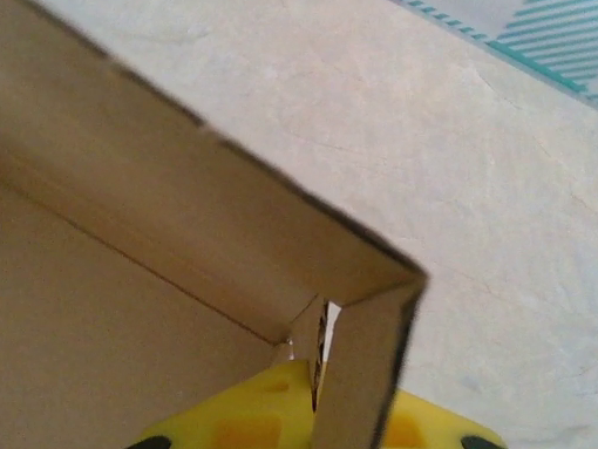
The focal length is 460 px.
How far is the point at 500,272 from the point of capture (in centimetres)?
29.6

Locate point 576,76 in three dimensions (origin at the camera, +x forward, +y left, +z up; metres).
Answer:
(0.384, -0.237, 0.126)

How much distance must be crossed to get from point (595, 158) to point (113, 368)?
362 millimetres

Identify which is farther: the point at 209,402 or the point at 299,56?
the point at 299,56

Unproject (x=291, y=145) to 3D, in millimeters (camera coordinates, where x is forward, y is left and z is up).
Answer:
(303, 5, 52)

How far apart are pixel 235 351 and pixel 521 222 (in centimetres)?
21.2

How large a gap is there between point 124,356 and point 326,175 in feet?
0.522

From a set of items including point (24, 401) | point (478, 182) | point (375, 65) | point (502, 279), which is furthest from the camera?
point (375, 65)

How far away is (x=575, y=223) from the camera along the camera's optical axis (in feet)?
1.056

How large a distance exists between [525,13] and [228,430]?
399mm

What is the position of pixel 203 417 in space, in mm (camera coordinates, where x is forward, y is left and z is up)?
(71, 14, -29)

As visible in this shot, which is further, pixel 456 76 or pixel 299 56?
pixel 456 76

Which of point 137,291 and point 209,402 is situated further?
point 137,291

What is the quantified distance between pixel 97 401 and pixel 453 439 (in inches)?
7.94

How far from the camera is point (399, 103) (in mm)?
333

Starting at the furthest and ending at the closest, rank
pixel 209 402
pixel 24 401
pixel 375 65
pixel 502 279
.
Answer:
pixel 375 65 → pixel 502 279 → pixel 24 401 → pixel 209 402

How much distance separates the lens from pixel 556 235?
0.315m

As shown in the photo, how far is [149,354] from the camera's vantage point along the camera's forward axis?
23.1 cm

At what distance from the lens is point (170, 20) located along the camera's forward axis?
323 millimetres

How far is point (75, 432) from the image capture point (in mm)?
214

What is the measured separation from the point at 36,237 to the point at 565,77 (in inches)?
16.46

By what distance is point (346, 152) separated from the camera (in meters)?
0.309

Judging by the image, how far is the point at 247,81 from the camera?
0.316 metres
